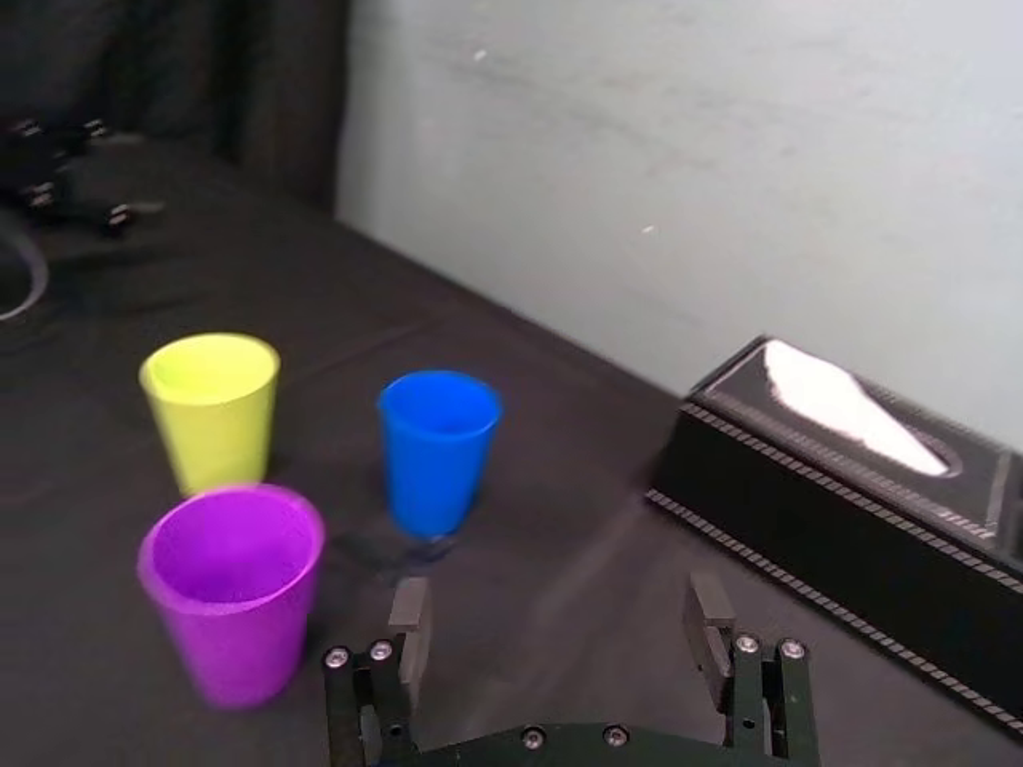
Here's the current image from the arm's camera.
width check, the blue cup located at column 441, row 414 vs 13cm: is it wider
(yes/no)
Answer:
no
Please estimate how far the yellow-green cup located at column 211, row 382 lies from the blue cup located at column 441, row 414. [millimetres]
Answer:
135mm
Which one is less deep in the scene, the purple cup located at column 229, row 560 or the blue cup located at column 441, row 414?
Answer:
the purple cup
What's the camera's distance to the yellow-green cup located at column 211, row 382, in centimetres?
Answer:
37cm
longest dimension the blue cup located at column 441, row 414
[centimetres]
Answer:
9cm
